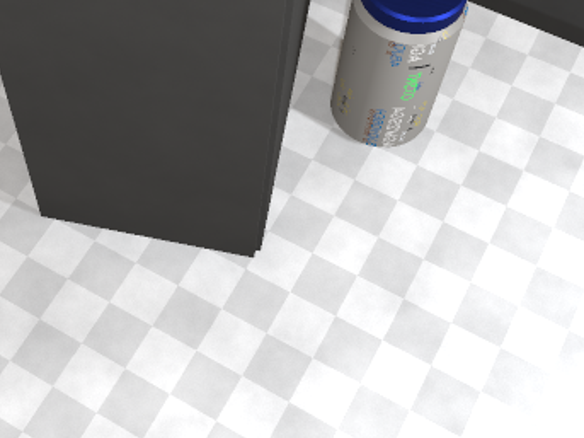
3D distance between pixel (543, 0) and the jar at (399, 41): 42.0 cm
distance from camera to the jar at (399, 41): 60.1 cm
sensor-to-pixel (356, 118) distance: 68.4 cm
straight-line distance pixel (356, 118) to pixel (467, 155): 9.0 cm
